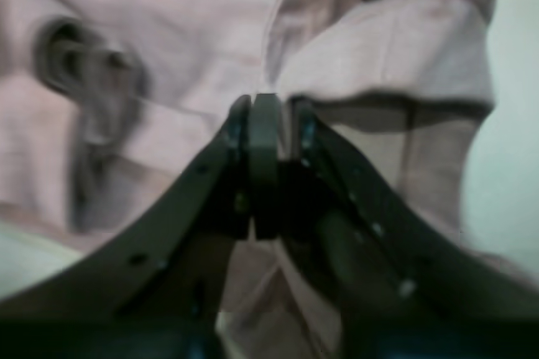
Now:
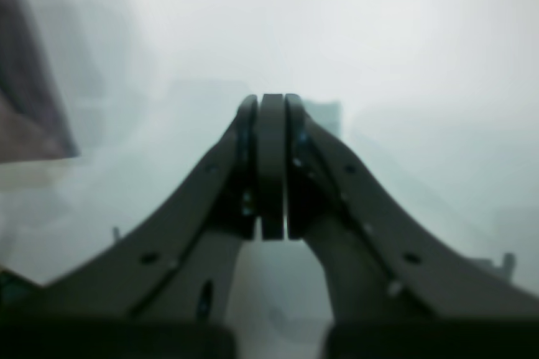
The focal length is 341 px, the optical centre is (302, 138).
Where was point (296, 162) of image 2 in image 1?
on the gripper
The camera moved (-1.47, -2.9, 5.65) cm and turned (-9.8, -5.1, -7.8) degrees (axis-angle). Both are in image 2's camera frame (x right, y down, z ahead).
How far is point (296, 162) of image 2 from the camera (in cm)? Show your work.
Same point in image 1: it moves with the camera, so can't triangulate
Estimated depth ≈ 8.9 cm
